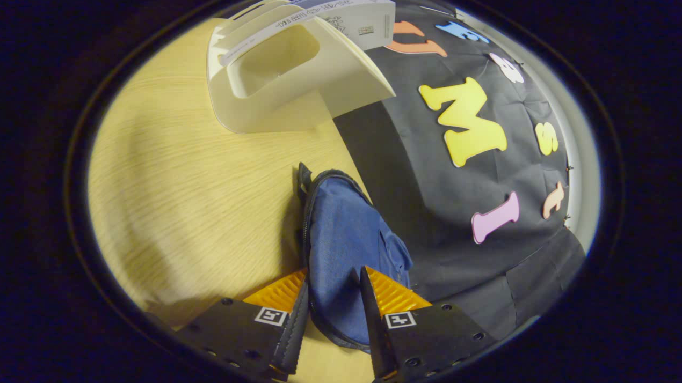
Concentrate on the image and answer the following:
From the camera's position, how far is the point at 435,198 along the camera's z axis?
0.595 m

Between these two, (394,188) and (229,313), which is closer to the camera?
(229,313)

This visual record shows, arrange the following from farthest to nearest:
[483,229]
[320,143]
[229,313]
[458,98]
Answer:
[483,229] → [458,98] → [320,143] → [229,313]

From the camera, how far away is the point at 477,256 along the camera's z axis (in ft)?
1.911

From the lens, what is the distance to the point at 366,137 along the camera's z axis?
601 millimetres

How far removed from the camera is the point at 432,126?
1.785 feet

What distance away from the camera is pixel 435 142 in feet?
1.818

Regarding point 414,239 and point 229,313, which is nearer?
point 229,313

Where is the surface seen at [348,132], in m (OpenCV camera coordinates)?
(0.027, -0.248, 0.615)

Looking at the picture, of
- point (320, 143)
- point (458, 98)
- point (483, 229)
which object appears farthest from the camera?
point (483, 229)

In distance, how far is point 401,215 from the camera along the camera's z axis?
2.158ft

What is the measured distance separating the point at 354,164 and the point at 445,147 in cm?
35.6

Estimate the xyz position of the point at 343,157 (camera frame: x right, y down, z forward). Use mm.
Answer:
(8, -118, 527)

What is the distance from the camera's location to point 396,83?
529 mm

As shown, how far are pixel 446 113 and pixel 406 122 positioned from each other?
17.6cm

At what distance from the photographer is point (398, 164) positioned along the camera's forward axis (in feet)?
1.960

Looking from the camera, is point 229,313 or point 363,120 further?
point 363,120

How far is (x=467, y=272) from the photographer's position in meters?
0.603

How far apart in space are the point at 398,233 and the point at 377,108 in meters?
0.558

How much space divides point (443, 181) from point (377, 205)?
28.0cm

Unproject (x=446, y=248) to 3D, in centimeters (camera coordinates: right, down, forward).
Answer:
(46.2, 26.8, 63.0)

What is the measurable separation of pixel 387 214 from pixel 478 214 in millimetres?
398

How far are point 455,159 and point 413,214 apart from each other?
29.4cm
